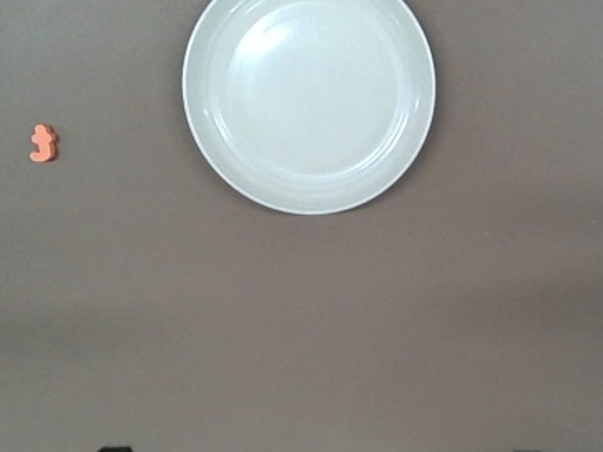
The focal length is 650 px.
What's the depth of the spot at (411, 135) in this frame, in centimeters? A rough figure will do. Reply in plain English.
The distance between the lens and the spot at (411, 135) is 51 cm.

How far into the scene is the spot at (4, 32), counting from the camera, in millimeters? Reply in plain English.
The distance between the lens and the spot at (4, 32) is 545 mm.

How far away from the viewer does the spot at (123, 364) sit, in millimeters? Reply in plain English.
The spot at (123, 364) has a depth from the camera of 608 mm.

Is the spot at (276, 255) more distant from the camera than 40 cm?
Yes

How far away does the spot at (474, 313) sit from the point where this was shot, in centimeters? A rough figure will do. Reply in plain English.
The spot at (474, 313) is at a depth of 56 cm.

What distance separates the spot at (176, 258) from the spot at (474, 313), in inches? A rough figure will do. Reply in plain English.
Taking depth into account, the spot at (176, 258) and the spot at (474, 313) are 11 in apart.

